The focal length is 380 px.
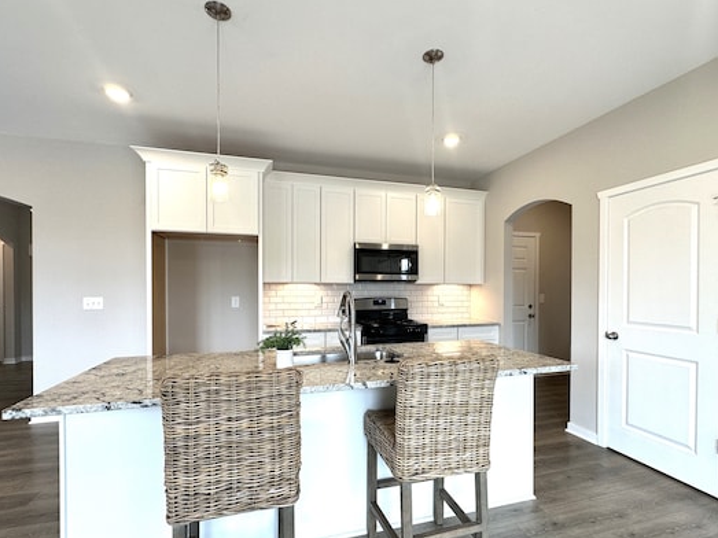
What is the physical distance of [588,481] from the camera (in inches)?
96.5

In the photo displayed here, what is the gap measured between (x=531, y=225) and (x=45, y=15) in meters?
5.67

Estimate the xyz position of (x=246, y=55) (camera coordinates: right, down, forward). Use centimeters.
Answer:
(-68, -128, 241)

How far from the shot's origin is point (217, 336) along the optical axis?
4.27m

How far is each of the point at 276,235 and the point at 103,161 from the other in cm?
177

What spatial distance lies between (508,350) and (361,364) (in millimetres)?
1052

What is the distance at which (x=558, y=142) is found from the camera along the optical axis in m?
3.60

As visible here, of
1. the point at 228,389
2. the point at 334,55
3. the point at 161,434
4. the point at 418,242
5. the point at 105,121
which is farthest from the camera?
the point at 418,242

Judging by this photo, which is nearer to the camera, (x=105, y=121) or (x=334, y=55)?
(x=334, y=55)

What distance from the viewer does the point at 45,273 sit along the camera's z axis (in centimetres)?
370

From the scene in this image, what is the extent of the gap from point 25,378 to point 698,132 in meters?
8.07

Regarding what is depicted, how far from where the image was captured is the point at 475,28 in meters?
2.14

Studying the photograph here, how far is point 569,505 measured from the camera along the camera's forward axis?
7.09ft

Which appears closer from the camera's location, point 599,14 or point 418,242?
point 599,14

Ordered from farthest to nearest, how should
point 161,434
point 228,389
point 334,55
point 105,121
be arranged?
1. point 105,121
2. point 334,55
3. point 161,434
4. point 228,389

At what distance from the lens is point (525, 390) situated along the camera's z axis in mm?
2207

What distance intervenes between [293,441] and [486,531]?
0.96 m

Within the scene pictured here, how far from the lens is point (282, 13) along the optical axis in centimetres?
205

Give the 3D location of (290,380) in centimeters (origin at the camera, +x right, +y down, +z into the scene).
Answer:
(-24, 40, 134)

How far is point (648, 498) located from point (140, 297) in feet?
14.6

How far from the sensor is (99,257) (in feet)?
12.5

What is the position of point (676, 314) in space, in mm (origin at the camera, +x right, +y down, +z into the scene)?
(2154, 317, 2521)

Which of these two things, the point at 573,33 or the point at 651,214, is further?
the point at 651,214
